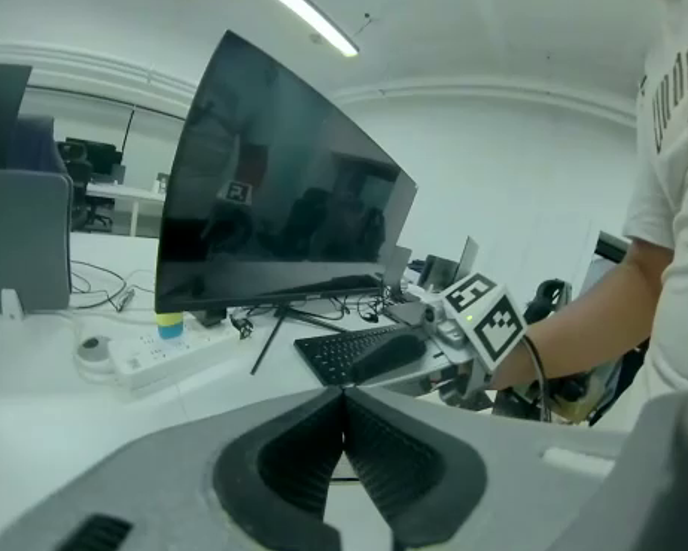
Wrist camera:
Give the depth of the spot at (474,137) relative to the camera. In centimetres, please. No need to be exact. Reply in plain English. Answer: The spot at (474,137) lies at roughly 204 cm from the camera.
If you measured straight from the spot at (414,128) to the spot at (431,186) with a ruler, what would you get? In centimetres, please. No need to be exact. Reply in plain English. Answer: distance from the spot at (414,128) to the spot at (431,186) is roughly 83 cm
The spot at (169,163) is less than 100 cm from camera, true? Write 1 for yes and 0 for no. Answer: 0
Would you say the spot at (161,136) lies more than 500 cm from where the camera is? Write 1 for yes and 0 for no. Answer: 0
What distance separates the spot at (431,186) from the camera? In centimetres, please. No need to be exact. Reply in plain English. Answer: Measured from the camera, the spot at (431,186) is 237 cm away.
